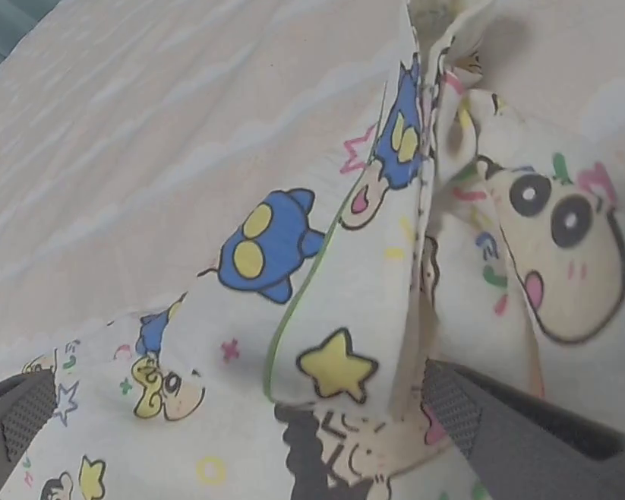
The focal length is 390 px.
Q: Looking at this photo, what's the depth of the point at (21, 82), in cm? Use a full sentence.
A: The distance from the camera to the point at (21, 82) is 55.5 centimeters.
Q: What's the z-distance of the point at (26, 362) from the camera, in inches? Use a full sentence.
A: The camera is separated from the point at (26, 362) by 8.4 inches.
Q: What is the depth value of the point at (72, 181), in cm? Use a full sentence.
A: The point at (72, 181) sits 27.8 centimeters from the camera.
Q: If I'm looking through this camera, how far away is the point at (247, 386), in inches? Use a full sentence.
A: The point at (247, 386) is at a depth of 5.2 inches.
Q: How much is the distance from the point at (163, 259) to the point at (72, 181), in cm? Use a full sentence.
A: The actual distance between the point at (163, 259) and the point at (72, 181) is close to 16.1 centimeters.
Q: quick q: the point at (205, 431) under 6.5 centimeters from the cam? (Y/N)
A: N
